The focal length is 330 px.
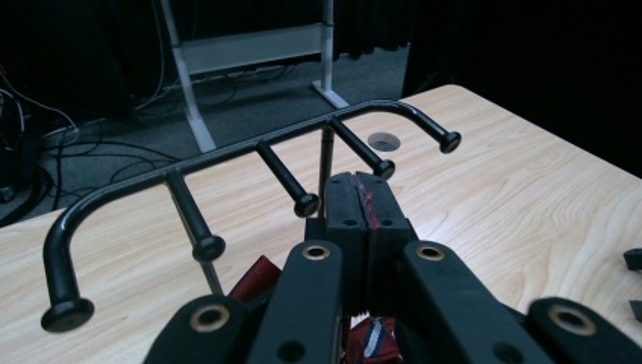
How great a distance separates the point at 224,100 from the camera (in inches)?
70.20

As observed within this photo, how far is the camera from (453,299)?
5.8cm

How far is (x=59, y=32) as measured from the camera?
1258 mm

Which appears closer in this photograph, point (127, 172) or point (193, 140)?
point (127, 172)

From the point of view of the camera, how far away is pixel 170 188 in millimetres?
145

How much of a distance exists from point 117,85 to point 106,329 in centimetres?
135.0

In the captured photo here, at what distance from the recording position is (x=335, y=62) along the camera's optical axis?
2.211 m

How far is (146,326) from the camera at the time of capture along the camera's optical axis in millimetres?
284

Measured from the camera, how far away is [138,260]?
13.07 inches

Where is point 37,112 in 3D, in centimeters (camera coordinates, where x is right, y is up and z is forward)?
(-125.4, 30.4, 144.3)

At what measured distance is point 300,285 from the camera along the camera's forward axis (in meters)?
0.061

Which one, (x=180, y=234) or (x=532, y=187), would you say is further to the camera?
(x=532, y=187)

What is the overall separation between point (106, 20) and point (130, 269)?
162.4cm

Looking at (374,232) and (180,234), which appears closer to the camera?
(374,232)

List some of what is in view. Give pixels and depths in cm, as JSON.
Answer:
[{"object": "thin red strip", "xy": [368, 207], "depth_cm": 9.1}]

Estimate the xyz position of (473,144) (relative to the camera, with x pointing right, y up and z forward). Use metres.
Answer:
(0.231, 0.055, 0.492)

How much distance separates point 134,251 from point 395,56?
231.2 cm

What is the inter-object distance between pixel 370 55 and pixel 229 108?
1.149 metres
